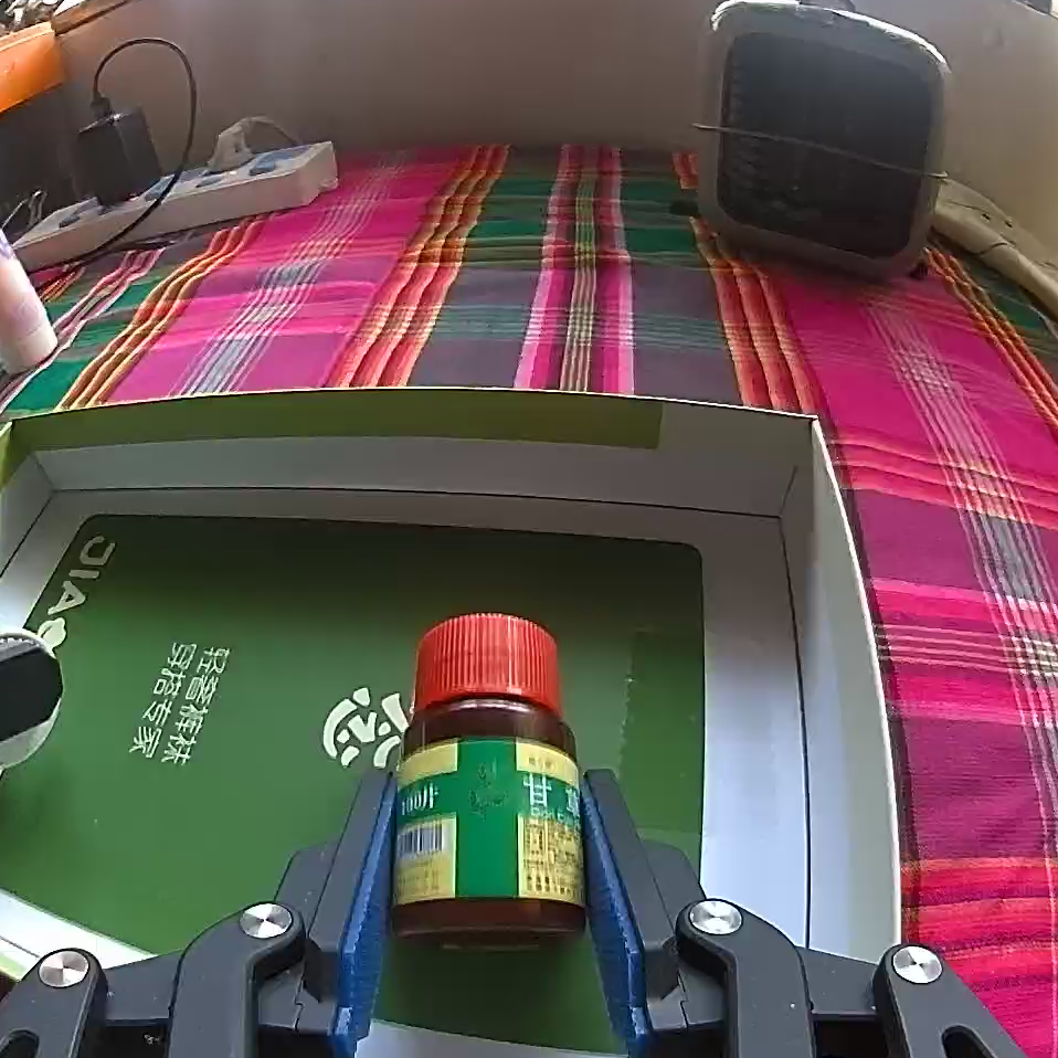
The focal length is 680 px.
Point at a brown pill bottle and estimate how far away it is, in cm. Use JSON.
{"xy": [488, 817], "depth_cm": 9.6}
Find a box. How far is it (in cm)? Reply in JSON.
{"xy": [274, 539], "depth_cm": 17.8}
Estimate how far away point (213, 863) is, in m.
0.127
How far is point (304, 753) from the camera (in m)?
0.141
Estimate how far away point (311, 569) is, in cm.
17.1
